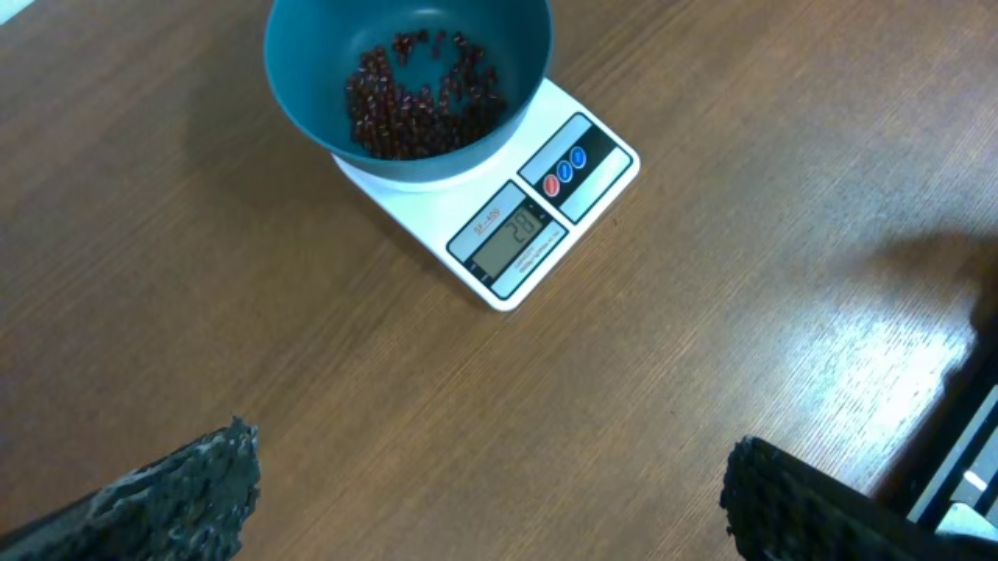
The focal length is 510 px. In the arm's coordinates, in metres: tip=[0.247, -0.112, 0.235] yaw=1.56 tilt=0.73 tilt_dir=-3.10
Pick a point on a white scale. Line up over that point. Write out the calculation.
White scale: at (501, 217)
Spot straight below the gripper: (513, 435)
Error right in the image: about -0.009 m
Error up in the image: about 0.145 m
Image right, in the arm's axes = (cos(yaw), sin(yaw)) = (cos(1.56), sin(1.56)) = (0.011, 1.000)
Image up, in the arm's axes = (-sin(yaw), cos(yaw)) = (-1.000, 0.011)
Move = error right * image right + error up * image up = -0.009 * (0.011, 1.000) + 0.145 * (-1.000, 0.011) = (-0.145, -0.007) m
Target = tip + move = (0.247, -0.112) + (-0.145, -0.007) = (0.102, -0.119) m
Length of the move = sqrt((-0.145)^2 + (-0.007)^2) = 0.145 m
Lined up before the move (within 0.02 m)? 0.145 >= 0.02, so no
